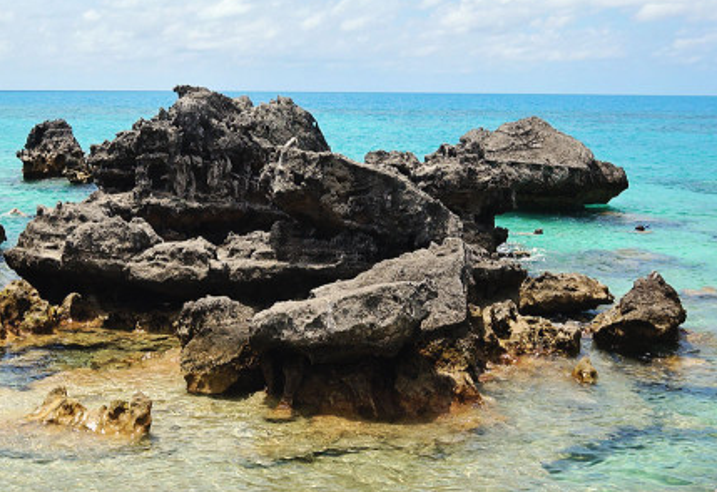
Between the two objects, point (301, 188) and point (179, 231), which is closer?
point (301, 188)

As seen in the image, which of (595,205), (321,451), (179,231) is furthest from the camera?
(595,205)

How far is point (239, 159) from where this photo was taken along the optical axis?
19.6m

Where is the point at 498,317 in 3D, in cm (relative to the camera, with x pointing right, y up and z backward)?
(227, -115, -1595)

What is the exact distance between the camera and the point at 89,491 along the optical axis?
9.23 metres

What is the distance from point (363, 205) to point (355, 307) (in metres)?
3.90

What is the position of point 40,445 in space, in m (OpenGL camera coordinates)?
(-3.57, -2.24, -10.37)

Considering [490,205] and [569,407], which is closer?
[569,407]

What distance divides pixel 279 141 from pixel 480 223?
524cm

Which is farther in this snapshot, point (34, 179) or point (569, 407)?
point (34, 179)

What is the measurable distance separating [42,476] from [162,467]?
1.24m

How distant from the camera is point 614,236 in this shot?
30.2 meters

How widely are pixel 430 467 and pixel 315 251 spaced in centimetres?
583

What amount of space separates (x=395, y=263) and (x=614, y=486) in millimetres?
4689

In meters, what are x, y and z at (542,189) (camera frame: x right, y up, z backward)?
(6.45, 2.03, -34.25)

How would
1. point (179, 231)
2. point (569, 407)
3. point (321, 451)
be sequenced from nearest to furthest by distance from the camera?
point (321, 451), point (569, 407), point (179, 231)

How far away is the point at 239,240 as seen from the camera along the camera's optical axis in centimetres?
1644

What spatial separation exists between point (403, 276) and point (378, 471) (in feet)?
12.2

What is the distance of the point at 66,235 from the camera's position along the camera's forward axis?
16.7 metres

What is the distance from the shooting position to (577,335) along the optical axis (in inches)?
622

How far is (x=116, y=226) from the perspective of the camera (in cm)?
1625

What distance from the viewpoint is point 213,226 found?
19.6 m

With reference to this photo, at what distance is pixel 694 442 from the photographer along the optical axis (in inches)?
462
